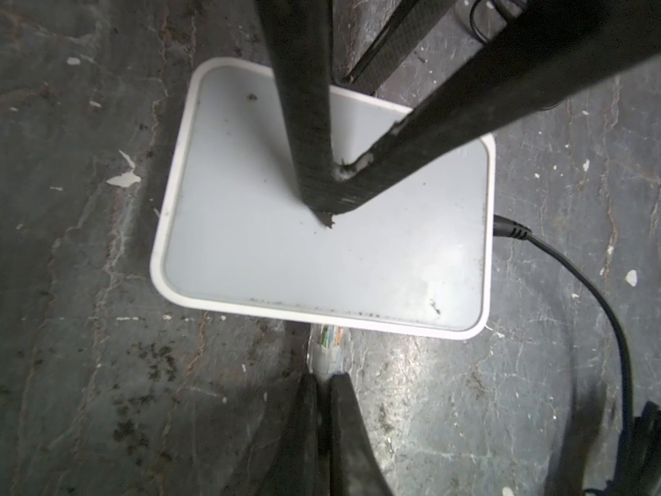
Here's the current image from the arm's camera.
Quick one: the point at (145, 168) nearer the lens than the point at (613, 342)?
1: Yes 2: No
1

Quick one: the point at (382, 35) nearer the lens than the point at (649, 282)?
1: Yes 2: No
1

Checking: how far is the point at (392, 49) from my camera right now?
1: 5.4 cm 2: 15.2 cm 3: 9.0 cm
3

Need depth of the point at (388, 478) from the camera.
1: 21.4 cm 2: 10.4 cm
2

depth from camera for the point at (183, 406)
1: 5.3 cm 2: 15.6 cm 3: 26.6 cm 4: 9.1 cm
4

